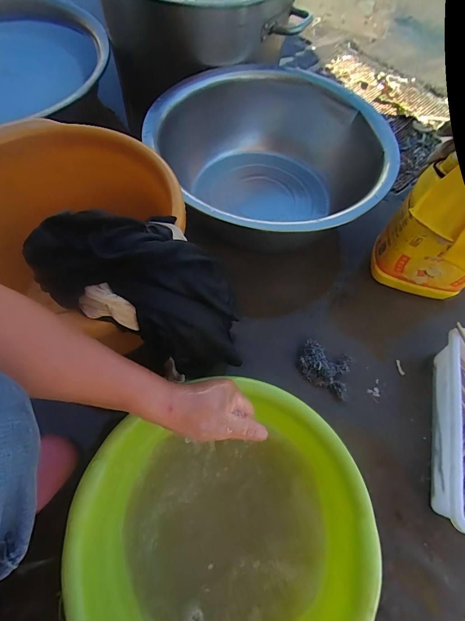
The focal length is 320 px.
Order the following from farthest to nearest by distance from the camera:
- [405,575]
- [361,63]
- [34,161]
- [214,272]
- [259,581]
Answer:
[361,63] → [34,161] → [405,575] → [259,581] → [214,272]

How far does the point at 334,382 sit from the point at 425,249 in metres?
0.296

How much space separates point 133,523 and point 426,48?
179.7cm

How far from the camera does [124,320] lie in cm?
37.0

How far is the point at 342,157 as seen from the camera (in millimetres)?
805

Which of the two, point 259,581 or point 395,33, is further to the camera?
point 395,33

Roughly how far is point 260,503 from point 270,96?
875 mm

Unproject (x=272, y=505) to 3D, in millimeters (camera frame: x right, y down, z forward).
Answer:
(58, 281, 468)

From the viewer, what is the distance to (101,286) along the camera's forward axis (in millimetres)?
352

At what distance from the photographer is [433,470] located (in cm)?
54.8

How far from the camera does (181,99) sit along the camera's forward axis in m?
0.764

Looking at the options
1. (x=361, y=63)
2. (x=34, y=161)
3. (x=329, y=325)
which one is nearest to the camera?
(x=34, y=161)

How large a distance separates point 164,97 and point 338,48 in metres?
0.896

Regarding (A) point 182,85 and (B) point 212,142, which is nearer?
(A) point 182,85

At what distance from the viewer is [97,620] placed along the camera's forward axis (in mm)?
345

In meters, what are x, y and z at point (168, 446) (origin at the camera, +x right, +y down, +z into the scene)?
(-0.098, 0.208, 0.496)

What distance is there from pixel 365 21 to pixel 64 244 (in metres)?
1.676

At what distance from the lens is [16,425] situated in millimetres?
209

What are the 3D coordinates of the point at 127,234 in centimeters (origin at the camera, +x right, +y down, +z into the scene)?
(-11.3, -8.2, 34.8)

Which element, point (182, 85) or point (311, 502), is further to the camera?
point (182, 85)

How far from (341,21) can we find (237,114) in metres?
0.960

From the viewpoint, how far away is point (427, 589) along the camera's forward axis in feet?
1.593

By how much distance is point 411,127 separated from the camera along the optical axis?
3.384 ft
